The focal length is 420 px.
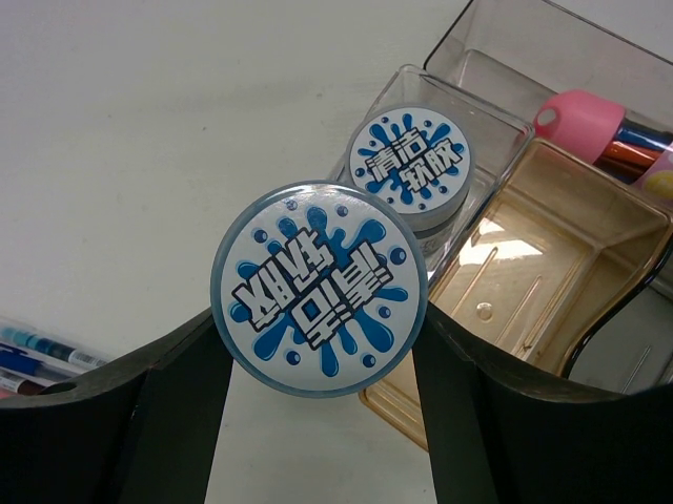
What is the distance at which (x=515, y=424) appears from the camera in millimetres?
61

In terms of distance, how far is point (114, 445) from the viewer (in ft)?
0.222

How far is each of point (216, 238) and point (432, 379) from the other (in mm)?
204

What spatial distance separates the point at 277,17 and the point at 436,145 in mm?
196

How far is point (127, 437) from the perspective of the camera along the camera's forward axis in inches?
2.83

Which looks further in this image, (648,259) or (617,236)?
(617,236)

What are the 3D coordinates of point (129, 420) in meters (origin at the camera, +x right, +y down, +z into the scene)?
(-0.037, 0.029, 0.073)

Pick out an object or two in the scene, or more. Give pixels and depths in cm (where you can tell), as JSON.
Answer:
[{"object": "round tub", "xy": [319, 290], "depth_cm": 12.0}, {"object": "clear compartmented plastic tray", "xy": [464, 43]}, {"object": "amber insert", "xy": [546, 242], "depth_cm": 26.3}]

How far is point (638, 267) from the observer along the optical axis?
203 millimetres

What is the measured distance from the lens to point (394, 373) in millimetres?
254

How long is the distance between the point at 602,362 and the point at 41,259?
0.372 m

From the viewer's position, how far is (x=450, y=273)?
0.862 ft

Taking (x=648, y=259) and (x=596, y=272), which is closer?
(x=648, y=259)

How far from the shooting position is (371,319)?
0.119 metres

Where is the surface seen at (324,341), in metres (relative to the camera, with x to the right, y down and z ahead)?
(-0.004, 0.025, 0.118)

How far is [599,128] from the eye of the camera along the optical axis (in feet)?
0.761

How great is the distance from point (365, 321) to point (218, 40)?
0.286 metres

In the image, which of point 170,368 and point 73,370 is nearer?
point 170,368
